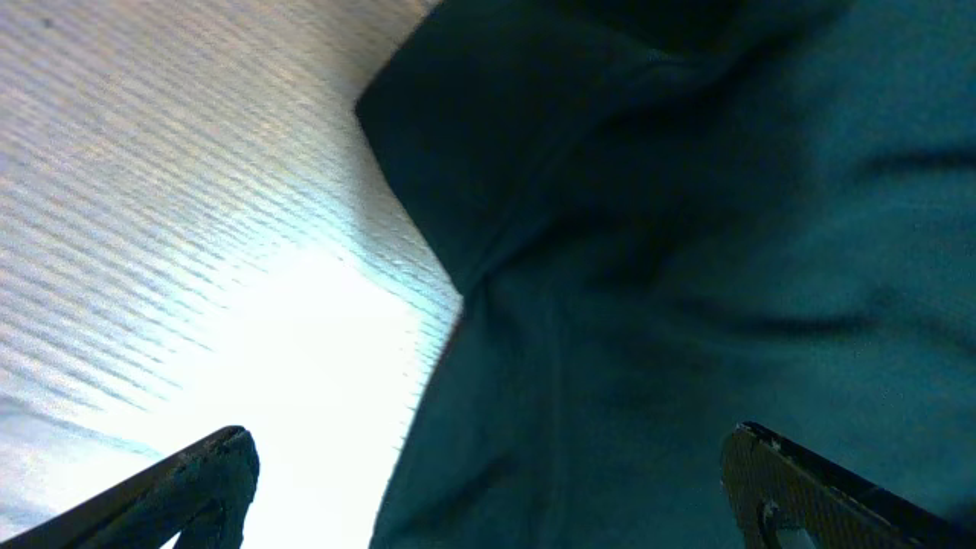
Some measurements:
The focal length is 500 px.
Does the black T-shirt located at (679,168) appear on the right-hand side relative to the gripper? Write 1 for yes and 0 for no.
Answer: 1
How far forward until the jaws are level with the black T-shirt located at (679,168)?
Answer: 12 cm
